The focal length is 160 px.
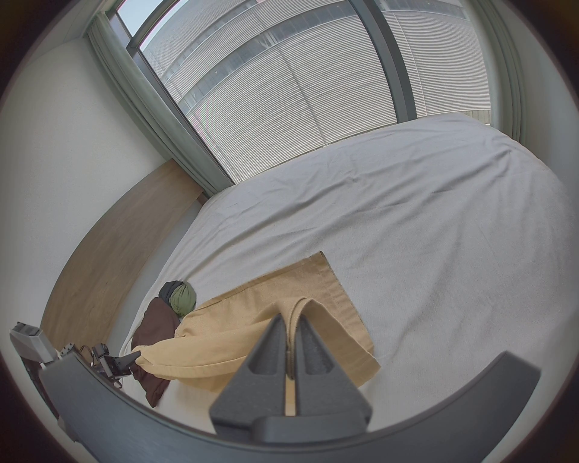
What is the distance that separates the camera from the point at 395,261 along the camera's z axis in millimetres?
254

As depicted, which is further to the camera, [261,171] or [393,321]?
[261,171]

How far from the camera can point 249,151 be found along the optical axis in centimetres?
108.0

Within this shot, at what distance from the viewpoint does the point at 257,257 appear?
44.4 centimetres

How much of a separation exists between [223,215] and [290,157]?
642 millimetres

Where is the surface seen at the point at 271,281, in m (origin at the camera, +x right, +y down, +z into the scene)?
(-0.041, 0.117, 0.353)

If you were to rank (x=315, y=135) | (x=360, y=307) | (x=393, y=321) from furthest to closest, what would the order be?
(x=315, y=135), (x=360, y=307), (x=393, y=321)

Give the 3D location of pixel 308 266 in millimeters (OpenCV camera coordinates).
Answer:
(42, 75, 337)

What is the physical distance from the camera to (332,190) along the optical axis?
501 mm

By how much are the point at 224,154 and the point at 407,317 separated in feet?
4.507

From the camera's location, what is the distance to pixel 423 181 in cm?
33.3

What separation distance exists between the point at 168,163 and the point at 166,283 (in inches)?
39.05

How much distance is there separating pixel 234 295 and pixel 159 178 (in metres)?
1.118

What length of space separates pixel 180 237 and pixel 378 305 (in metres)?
1.235

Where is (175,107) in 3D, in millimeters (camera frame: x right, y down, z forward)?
(-871, -952, 831)

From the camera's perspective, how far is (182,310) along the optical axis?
0.409m

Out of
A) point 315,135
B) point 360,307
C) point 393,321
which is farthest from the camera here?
point 315,135

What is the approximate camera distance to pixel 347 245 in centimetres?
33.1

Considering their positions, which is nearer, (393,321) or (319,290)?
(393,321)

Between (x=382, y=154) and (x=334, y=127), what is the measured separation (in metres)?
0.543

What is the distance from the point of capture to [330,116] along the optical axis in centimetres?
84.7

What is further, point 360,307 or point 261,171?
point 261,171

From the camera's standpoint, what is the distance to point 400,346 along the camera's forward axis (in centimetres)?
16.2
